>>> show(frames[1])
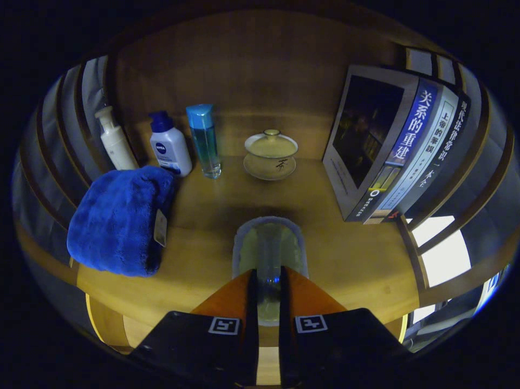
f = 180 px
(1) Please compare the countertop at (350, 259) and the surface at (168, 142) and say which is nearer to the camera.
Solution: the countertop at (350, 259)
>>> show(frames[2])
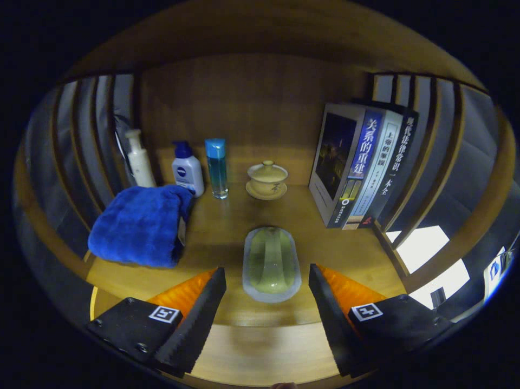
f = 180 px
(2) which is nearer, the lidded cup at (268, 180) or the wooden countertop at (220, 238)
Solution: the wooden countertop
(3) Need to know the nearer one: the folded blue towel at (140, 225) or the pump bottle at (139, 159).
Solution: the folded blue towel
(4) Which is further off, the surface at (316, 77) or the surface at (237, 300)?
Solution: the surface at (316, 77)
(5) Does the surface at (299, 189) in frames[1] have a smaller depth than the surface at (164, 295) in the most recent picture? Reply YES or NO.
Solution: NO
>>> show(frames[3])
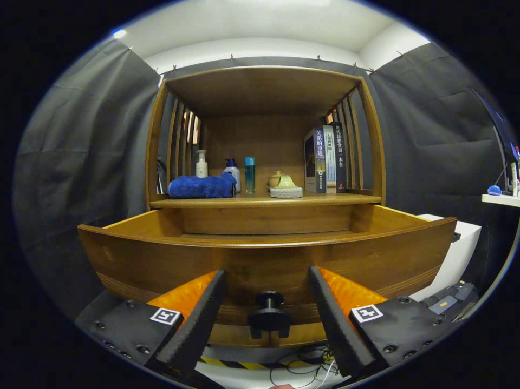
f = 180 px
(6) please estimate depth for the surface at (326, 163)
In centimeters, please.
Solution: 53 cm
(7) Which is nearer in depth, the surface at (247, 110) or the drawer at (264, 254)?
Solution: the drawer at (264, 254)
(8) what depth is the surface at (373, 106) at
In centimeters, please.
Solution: 34 cm
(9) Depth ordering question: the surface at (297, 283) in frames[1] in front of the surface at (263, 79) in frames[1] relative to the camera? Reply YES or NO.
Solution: YES
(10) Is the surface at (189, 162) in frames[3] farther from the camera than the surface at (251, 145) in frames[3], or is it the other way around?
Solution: the surface at (251, 145) in frames[3]
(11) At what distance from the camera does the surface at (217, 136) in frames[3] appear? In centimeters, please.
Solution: 73 cm
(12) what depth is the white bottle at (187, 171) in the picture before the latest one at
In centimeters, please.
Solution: 36 cm
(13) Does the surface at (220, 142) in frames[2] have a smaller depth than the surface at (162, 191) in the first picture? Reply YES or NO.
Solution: NO
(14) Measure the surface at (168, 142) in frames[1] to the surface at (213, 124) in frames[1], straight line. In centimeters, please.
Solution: 8 cm
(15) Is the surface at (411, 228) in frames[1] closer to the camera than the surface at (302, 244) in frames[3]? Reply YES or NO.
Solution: NO
